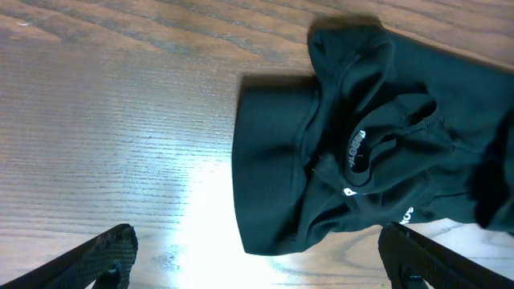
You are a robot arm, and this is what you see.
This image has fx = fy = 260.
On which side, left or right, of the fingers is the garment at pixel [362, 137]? right
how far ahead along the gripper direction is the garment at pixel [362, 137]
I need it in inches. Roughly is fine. 6
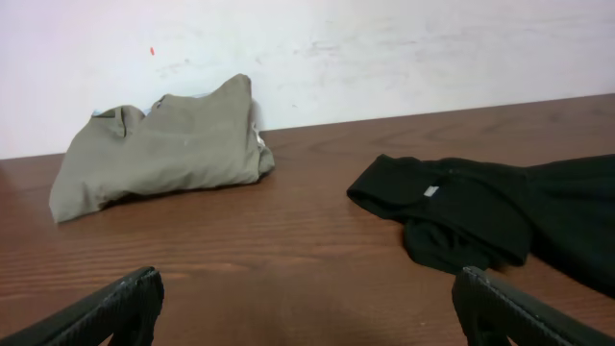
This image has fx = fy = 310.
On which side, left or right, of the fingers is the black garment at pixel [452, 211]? right
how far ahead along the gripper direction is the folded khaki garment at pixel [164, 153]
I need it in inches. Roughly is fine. 13
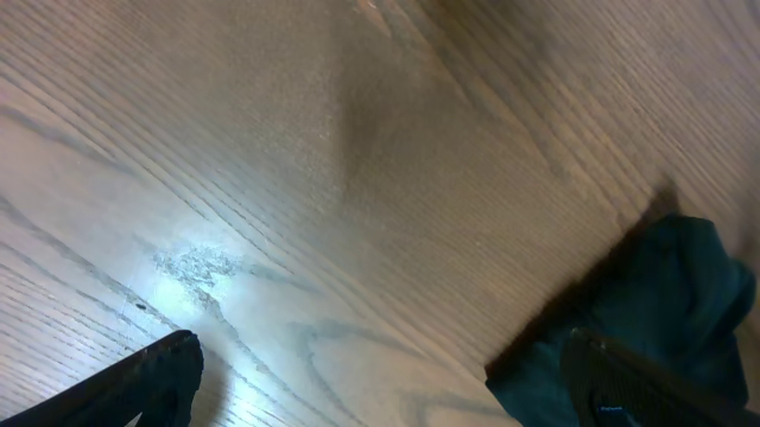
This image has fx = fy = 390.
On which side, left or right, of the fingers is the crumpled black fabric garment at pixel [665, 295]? right
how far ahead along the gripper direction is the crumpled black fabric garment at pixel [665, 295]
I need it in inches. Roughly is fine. 7
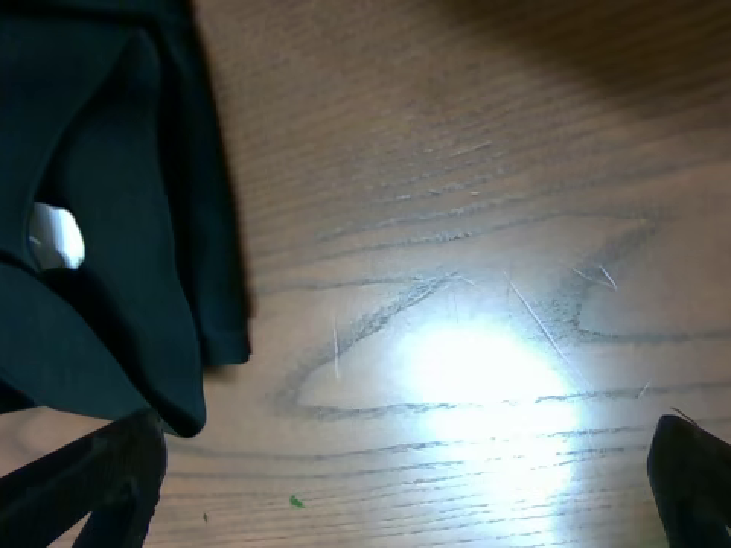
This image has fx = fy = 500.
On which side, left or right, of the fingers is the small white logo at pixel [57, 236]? left
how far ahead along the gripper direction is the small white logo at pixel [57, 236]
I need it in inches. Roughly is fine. 4
